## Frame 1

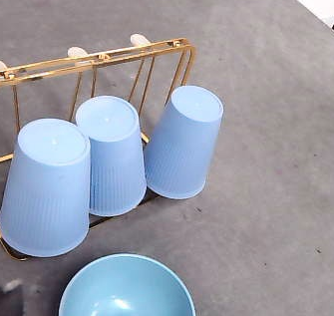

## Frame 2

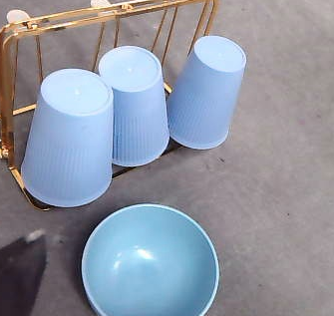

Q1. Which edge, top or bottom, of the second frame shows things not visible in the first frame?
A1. bottom

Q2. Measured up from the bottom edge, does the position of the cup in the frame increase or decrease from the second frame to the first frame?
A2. decrease

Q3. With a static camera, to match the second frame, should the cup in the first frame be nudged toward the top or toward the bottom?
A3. toward the top

